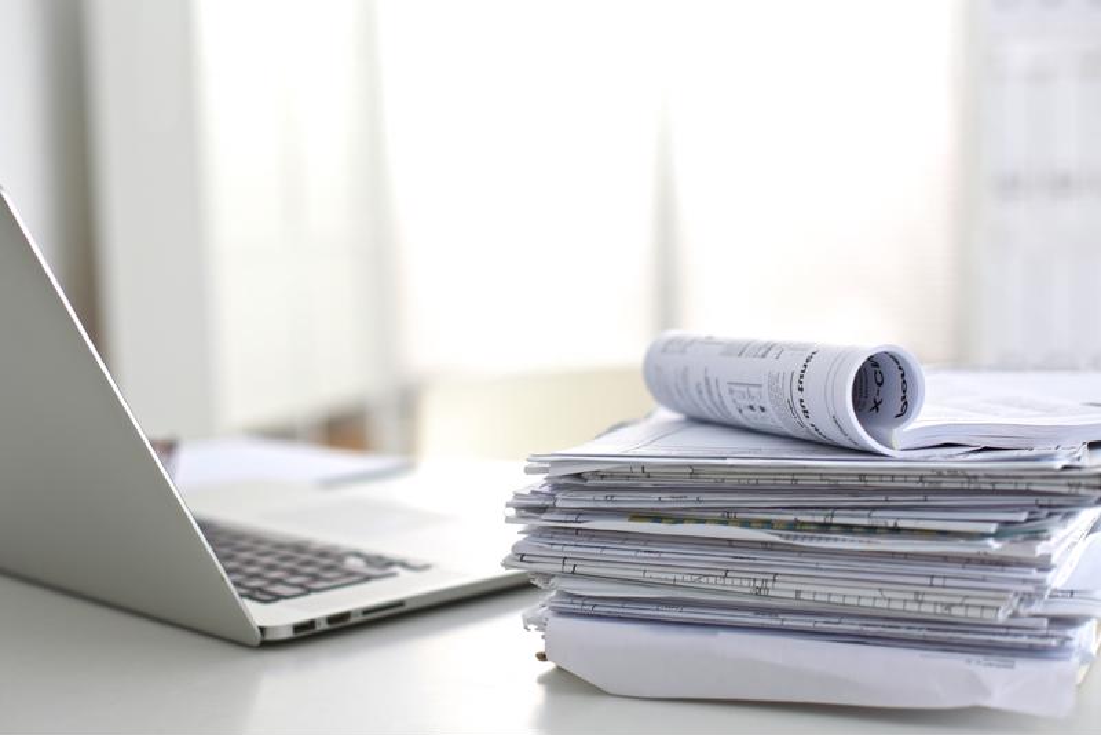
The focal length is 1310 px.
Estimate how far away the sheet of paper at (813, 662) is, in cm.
61.2
